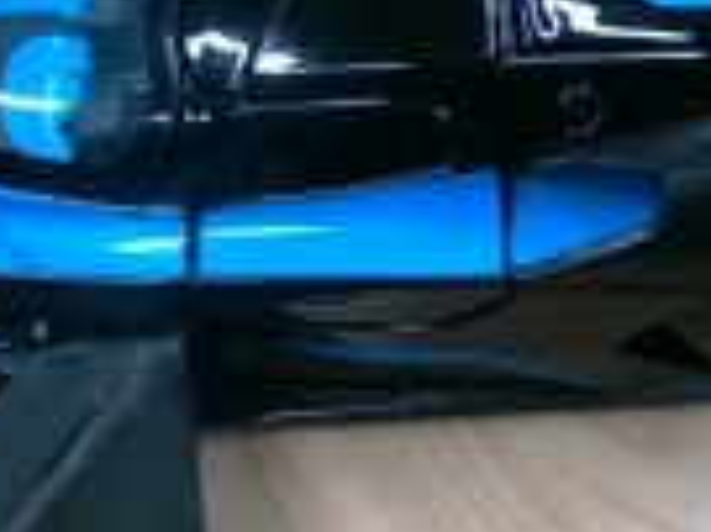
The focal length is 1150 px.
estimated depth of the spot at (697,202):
8 cm
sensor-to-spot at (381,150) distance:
8 cm
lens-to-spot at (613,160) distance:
8 cm
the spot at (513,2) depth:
8 cm
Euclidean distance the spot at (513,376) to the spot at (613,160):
3 cm
